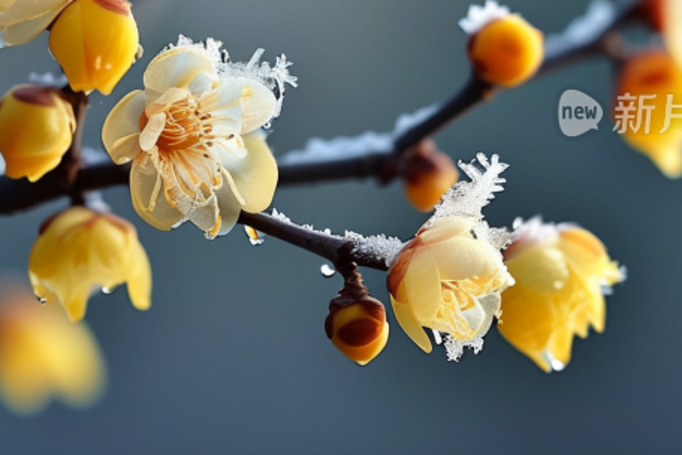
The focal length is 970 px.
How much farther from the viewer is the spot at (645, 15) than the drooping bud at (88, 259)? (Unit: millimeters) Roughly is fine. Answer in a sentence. In this image, the spot at (645, 15) is behind the drooping bud at (88, 259) by roughly 22 mm.
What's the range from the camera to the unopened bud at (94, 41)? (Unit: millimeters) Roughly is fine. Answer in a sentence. In this image, the depth of the unopened bud at (94, 41) is roughly 118 mm.
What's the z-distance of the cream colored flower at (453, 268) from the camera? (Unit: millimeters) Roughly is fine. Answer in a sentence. The camera sees the cream colored flower at (453, 268) at a depth of 119 mm.
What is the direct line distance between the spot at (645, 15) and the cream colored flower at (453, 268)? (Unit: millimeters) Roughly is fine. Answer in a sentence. distance from the spot at (645, 15) to the cream colored flower at (453, 268) is roughly 63 mm
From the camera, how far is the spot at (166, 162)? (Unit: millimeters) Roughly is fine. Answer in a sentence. From the look of it, the spot at (166, 162) is 126 mm from the camera.
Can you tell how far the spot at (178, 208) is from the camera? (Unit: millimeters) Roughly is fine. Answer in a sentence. The camera sees the spot at (178, 208) at a depth of 121 mm.
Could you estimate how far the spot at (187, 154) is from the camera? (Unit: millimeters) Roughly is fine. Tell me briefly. The spot at (187, 154) sits 128 mm from the camera.
